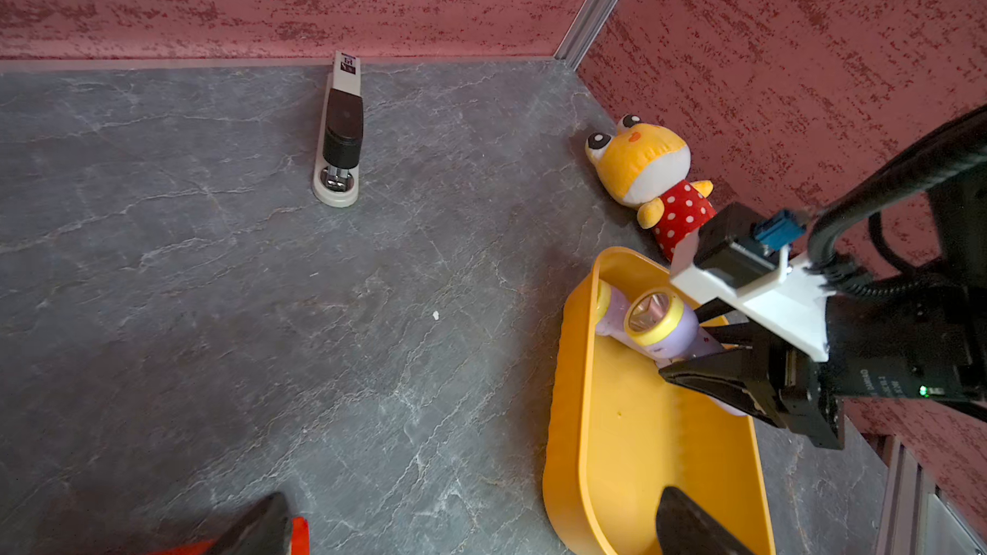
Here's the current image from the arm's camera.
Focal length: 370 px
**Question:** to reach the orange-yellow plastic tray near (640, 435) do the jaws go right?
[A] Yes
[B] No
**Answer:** [A]

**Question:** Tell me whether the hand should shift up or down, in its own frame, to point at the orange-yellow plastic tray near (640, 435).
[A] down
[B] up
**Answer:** [A]

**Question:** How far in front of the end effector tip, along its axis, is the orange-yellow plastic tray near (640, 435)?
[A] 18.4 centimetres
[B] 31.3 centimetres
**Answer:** [A]

